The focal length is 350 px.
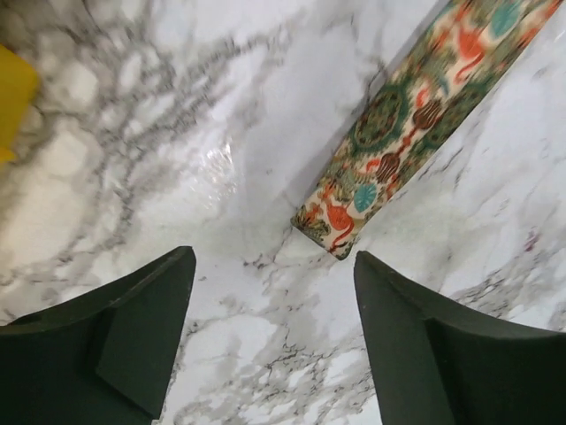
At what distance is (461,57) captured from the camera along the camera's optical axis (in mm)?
173

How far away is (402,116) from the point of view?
7.24 inches

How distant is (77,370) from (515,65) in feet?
0.749

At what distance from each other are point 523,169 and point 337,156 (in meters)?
0.114

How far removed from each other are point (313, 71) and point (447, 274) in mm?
157

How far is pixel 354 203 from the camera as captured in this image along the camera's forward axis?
0.605ft

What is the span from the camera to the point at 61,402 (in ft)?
0.224

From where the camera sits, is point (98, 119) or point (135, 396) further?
point (98, 119)

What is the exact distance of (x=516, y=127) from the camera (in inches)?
7.63

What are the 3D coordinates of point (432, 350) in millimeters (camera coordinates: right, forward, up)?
(30, 70, -27)

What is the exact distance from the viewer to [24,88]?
184mm

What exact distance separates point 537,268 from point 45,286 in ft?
1.122

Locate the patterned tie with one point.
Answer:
(332, 232)

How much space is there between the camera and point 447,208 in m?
0.213

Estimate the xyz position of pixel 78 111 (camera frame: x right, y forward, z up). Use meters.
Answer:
(-0.121, 0.200, 0.062)

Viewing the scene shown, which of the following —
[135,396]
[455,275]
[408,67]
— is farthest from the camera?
[455,275]

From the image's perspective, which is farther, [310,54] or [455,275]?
[455,275]

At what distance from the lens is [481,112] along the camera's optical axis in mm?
192
